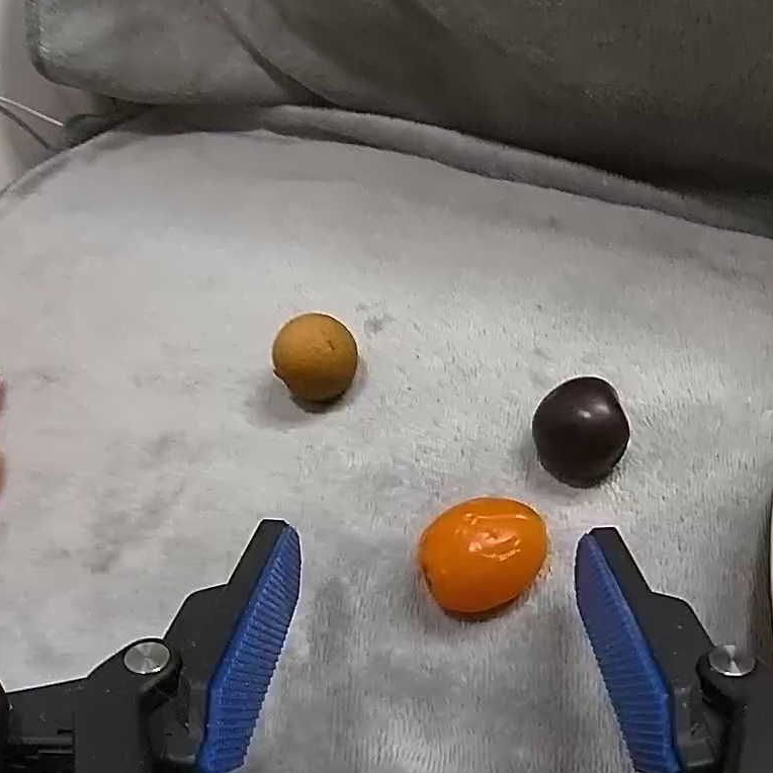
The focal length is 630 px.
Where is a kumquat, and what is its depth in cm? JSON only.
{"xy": [484, 556], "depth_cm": 12.5}
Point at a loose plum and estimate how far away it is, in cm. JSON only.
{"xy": [580, 428], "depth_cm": 14.3}
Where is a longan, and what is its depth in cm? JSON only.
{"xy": [314, 357], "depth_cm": 16.7}
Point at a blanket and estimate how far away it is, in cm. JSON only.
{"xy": [327, 754], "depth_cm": 11.5}
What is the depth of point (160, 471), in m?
0.171
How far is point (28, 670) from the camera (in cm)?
13.1
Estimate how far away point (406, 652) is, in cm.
12.9
